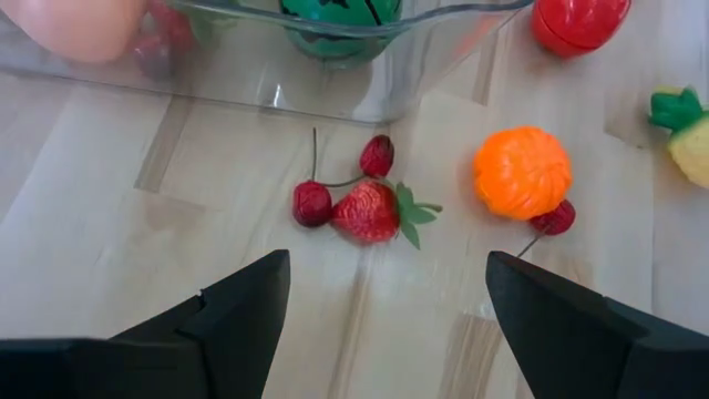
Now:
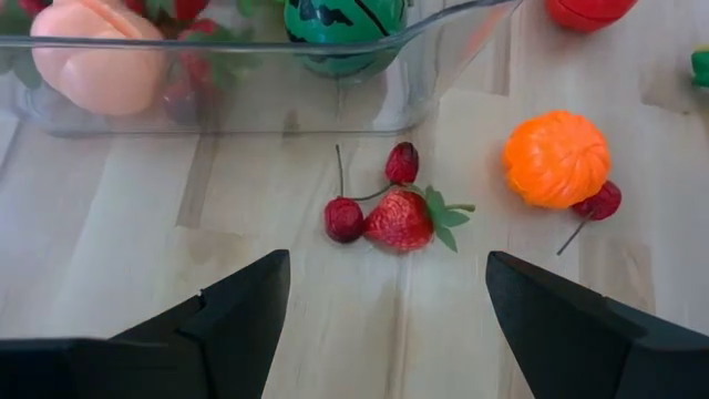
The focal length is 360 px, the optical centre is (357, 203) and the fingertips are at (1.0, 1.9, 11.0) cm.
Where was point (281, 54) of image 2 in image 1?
[271, 24]
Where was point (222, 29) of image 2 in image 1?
out of view
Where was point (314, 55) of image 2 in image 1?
[304, 32]
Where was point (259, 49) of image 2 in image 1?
[249, 14]
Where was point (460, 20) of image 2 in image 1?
[451, 23]
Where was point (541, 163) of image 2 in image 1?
[509, 174]
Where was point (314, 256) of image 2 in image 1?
[277, 237]
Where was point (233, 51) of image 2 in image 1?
[220, 11]
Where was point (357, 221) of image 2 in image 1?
[325, 207]
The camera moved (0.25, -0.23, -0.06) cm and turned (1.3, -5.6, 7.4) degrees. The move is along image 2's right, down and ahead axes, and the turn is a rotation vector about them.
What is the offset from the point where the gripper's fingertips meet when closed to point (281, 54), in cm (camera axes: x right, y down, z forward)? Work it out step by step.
Match in image 1: (271, 24)
Lens distortion: small
Without the rotation = (271, 24) rotated by (-1.3, 5.6, -7.4) degrees = (287, 48)
Disparity in x = 287 - 281 = 6 px, too small to triangulate
Depth by eye ≈ 13.3 cm
Right of the camera = (x - centre x) × depth / focal length = (281 - 357) × 13.3 / 360 = -2.8 cm
Down from the camera = (y - centre y) × depth / focal length = (54 - 203) × 13.3 / 360 = -5.5 cm
Offset = (right, down, depth) - fingertips = (-2.8, -5.5, 13.3) - (1.0, 1.9, 11.0) = (-3.8, -7.4, 2.3) cm
Would the fingertips close on that exact spot? no
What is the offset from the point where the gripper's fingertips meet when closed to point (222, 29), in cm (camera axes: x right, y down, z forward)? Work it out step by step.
Match in image 1: out of view, so can't triangulate
Depth by eye ≈ 18.5 cm
Right of the camera = (x - centre x) × depth / focal length = (222 - 357) × 18.5 / 360 = -6.9 cm
Down from the camera = (y - centre y) × depth / focal length = (29 - 203) × 18.5 / 360 = -8.9 cm
Offset = (right, down, depth) - fingertips = (-6.9, -8.9, 18.5) - (1.0, 1.9, 11.0) = (-7.9, -10.8, 7.5) cm
Would the fingertips close on that exact spot? no
